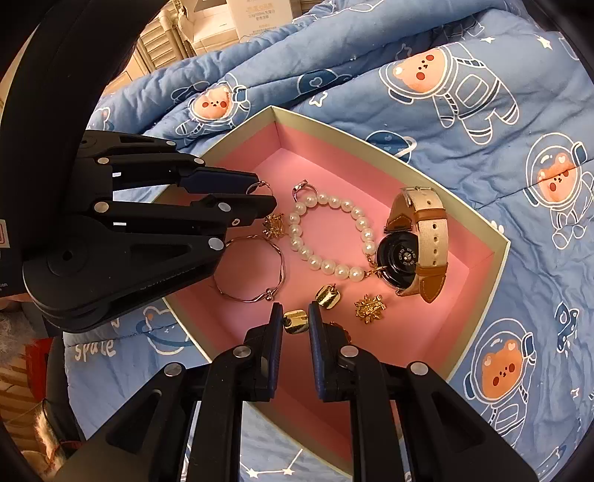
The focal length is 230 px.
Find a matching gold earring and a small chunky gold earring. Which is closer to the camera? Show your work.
Matching gold earring: pixel (327, 295), depth ≈ 14.0 cm
Small chunky gold earring: pixel (296, 321), depth ≈ 11.6 cm
Compare the depths: 11.6 < 14.0
Answer: small chunky gold earring
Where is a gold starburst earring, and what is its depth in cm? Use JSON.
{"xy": [370, 307], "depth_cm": 13.2}
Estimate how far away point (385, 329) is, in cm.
12.8
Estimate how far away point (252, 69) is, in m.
0.163
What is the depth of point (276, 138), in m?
0.189
